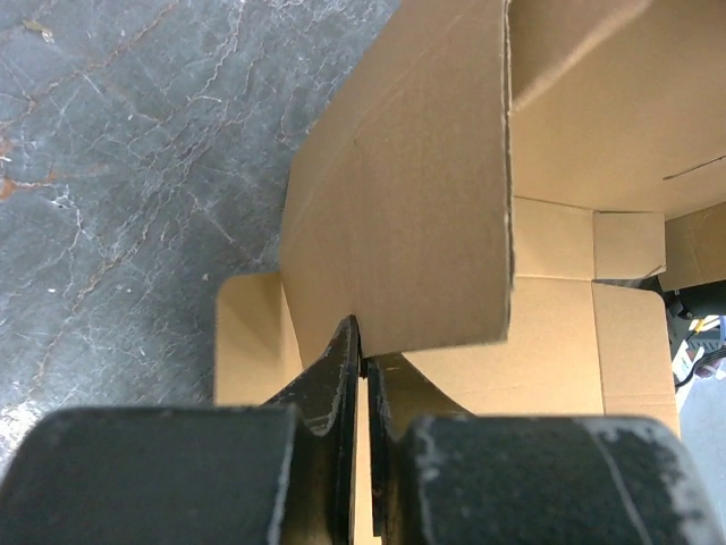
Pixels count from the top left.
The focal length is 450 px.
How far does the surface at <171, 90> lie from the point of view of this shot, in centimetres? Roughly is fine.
22
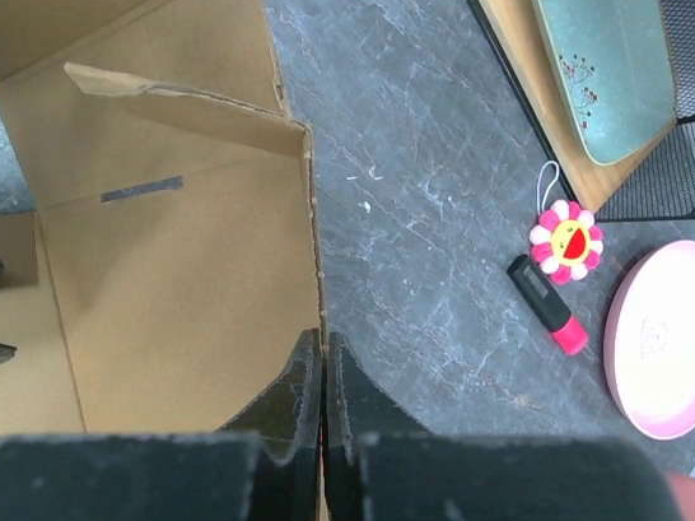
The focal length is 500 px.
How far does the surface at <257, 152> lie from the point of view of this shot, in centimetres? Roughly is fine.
18
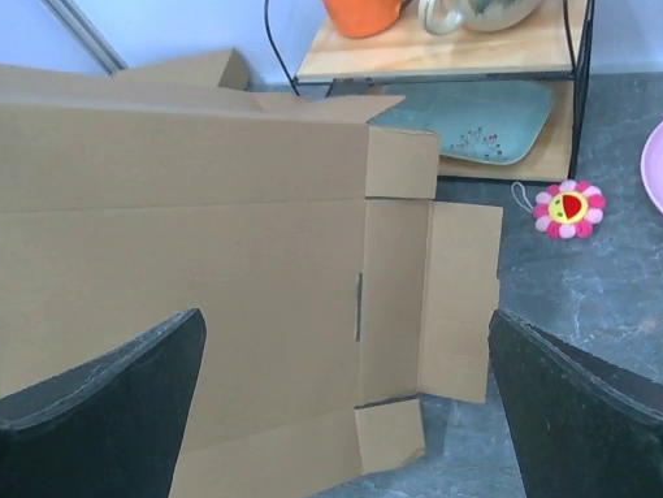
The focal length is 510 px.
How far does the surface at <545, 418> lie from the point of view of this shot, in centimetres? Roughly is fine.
11
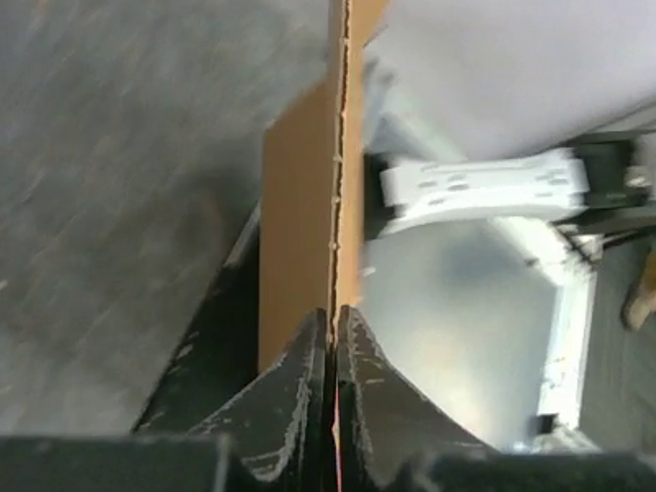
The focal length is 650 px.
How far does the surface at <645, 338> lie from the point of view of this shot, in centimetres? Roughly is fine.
286
